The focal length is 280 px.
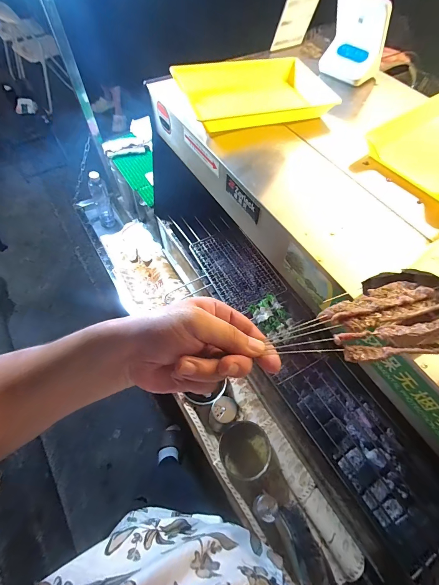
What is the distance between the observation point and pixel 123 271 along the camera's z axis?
40.33 inches

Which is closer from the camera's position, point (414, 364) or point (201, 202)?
point (414, 364)

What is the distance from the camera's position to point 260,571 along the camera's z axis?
1.151 ft

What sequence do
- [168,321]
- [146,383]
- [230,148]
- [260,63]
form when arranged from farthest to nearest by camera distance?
[260,63]
[230,148]
[146,383]
[168,321]

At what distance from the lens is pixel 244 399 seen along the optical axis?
811 mm

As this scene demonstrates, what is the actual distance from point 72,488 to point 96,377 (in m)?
1.312

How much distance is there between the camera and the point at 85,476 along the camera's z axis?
1210 mm

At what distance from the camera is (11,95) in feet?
6.293

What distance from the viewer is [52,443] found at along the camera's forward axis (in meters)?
1.238

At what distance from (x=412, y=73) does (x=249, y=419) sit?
1.437 metres

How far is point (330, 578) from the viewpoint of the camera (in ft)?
2.139

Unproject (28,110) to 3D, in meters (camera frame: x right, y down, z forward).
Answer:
(-1.226, -1.173, 1.846)

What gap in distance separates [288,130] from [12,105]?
2.259m

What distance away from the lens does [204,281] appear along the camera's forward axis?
80.0 cm

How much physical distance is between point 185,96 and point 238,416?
2.658ft

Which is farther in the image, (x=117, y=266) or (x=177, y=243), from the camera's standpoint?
(x=117, y=266)

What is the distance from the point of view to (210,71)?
60.9 centimetres

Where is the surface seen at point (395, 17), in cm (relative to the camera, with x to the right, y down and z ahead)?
(70.3, -109.9, 112.6)

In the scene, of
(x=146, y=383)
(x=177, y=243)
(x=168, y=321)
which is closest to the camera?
(x=168, y=321)

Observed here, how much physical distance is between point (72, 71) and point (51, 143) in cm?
171.1

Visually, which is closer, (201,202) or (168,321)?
(168,321)

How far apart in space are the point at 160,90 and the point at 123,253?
613 mm

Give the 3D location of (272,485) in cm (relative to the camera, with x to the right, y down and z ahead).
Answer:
(13.7, 49.5, 72.0)
